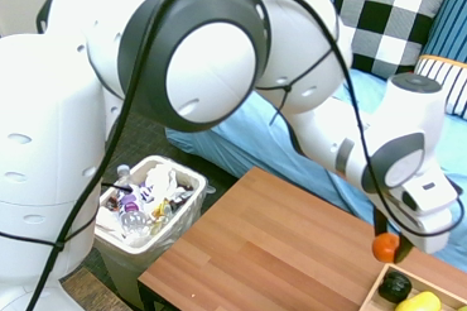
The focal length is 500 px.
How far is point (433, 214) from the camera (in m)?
0.726
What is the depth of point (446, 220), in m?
0.729
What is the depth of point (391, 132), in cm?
64.4
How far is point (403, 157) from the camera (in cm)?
64.3
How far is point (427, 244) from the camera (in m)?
0.745
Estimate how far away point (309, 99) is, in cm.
49.6
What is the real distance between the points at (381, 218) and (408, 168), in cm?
22.5
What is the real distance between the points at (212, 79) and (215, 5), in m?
0.048
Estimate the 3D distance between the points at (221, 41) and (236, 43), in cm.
1.3
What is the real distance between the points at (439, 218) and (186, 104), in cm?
52.0
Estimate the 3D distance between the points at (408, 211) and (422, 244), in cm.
5.4
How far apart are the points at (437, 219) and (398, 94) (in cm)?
19.7
